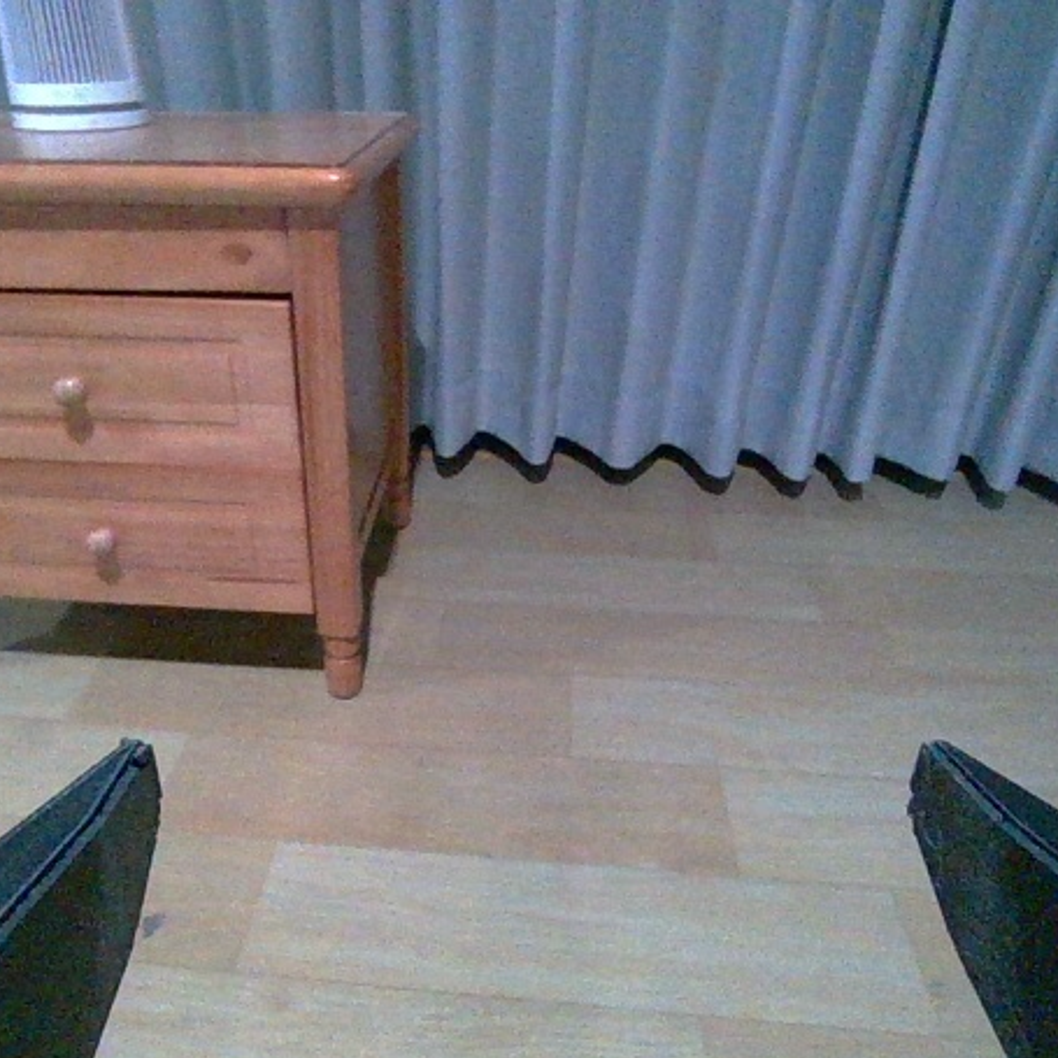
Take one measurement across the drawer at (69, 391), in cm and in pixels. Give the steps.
True span ≈ 13.4 cm
Endpoints: (67, 458), (72, 296)
Apparent span = √((72 - 67)² + (458 - 296)²) = 162 px
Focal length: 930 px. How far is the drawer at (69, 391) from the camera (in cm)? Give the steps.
Distance from the camera = focal length · true span / apparent span = 930 · 13.4 / 162 = 76.9 cm
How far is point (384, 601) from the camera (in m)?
1.097
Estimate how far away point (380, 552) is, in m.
1.187
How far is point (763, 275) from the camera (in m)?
1.004
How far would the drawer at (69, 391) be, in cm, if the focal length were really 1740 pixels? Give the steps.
Distance from the camera = focal length · true span / apparent span = 1740 · 13.4 / 162 = 143.9 cm
